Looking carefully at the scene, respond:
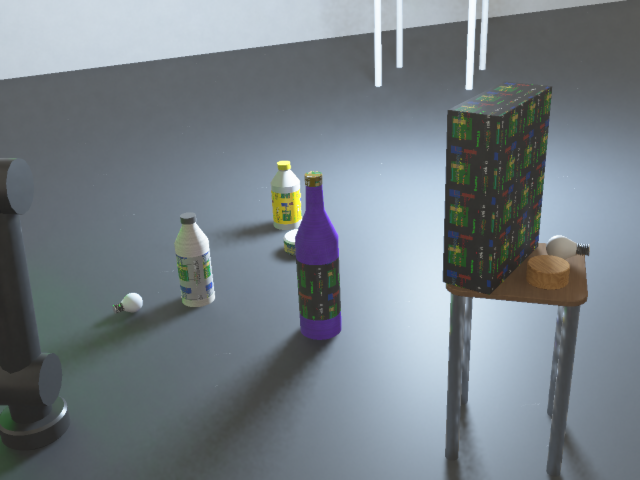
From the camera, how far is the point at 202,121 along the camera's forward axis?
2.709m

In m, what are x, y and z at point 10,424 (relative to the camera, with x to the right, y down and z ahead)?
(-0.456, 0.272, 1.086)

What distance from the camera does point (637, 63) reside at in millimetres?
3275

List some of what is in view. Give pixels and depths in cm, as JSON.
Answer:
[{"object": "bulb", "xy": [129, 303], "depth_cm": 142.2}, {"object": "bottle", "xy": [317, 266], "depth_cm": 126.2}]

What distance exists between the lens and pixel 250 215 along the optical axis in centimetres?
186.8

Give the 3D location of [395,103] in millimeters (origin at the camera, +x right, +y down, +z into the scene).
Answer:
(289, -523, 2823)

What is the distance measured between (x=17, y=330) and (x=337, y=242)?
0.528 m

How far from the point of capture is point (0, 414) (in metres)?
1.109

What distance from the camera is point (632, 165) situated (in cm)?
208.0

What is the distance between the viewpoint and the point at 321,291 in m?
1.283

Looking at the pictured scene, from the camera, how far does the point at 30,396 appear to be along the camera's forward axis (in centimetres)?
105.2

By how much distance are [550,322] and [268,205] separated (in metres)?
0.839

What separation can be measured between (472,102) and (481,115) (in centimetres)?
5.2

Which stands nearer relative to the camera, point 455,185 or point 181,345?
point 455,185

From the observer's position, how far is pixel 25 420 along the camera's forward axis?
108.4 cm

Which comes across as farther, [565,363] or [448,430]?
[448,430]

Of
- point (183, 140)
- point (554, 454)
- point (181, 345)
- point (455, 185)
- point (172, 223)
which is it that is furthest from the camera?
point (183, 140)

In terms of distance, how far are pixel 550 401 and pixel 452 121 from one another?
494mm
